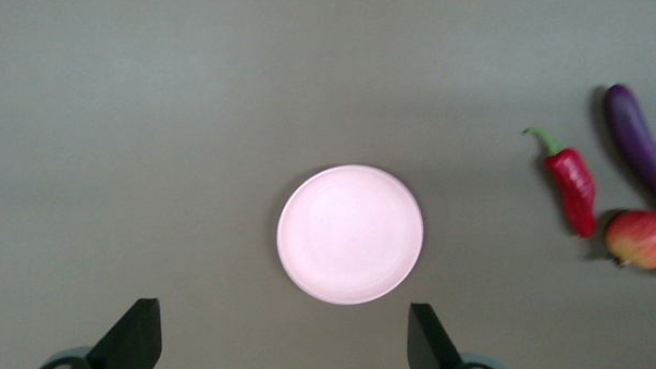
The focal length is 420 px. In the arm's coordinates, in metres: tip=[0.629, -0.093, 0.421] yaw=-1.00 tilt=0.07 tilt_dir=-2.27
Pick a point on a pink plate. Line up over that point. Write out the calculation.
Pink plate: at (349, 233)
Spot straight below the gripper: (298, 166)
Error right in the picture ~ 0.071 m
Error up in the picture ~ -0.097 m
Picture right, in the arm's axes = (cos(yaw), sin(yaw)) = (cos(-1.00), sin(-1.00)) = (0.540, -0.841)
Picture up, in the arm's axes = (-sin(yaw), cos(yaw)) = (0.841, 0.540)
Move = error right * picture right + error up * picture up = 0.071 * (0.540, -0.841) + (-0.097) * (0.841, 0.540) = (-0.043, -0.112) m
Goal = tip + move = (0.629, -0.093) + (-0.043, -0.112) = (0.586, -0.205) m
Distance to move = sqrt((-0.043)**2 + (-0.112)**2) = 0.120 m
Lined up already (within 0.02 m)? 0.120 >= 0.02, so no
